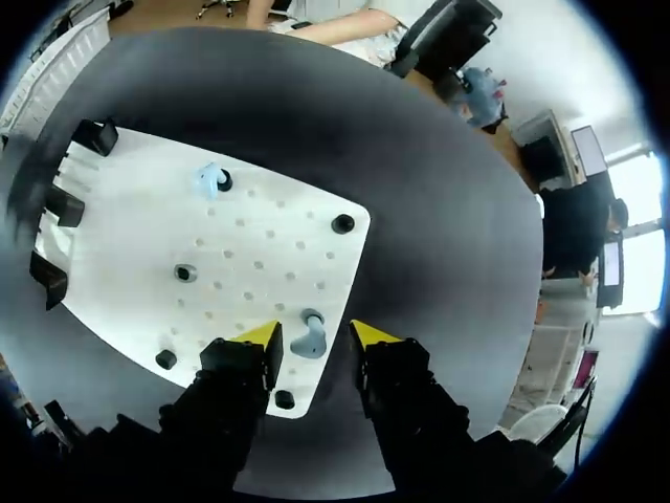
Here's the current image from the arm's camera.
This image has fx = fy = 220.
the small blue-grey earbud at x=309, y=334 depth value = 105mm
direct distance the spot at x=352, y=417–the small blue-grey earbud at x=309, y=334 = 102mm
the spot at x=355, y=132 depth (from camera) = 165mm
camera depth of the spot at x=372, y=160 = 164mm
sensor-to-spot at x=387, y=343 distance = 91mm
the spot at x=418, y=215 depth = 169mm
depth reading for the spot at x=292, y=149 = 149mm
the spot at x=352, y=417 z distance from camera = 136mm
